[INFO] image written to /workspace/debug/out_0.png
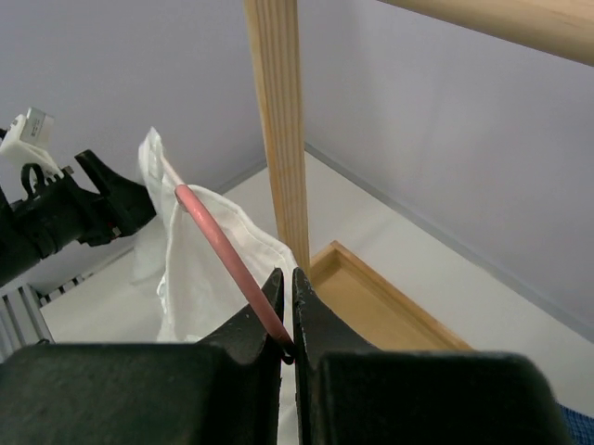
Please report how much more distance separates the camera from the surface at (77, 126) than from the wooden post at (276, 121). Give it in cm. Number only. 27.0
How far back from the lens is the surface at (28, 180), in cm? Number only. 36.1
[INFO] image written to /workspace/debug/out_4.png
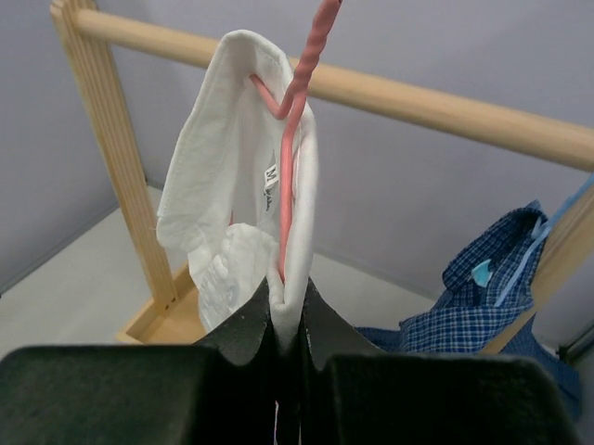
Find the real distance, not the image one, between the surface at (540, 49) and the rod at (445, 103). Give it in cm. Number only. 33.9
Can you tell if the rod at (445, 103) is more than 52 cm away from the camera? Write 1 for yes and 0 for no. 0
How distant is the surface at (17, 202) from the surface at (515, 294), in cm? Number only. 95.9
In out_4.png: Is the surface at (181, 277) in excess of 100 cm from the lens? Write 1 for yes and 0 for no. 0
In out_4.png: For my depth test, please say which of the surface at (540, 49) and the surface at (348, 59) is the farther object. surface at (348, 59)
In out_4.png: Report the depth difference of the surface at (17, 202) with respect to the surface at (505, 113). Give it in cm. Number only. 55.7
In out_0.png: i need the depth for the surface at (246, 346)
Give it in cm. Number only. 7.3
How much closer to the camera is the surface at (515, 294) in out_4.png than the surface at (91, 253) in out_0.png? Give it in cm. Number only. 52.5
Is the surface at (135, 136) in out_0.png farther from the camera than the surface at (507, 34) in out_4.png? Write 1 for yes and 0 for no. 1
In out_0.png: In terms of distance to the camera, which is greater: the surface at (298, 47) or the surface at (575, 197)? surface at (575, 197)
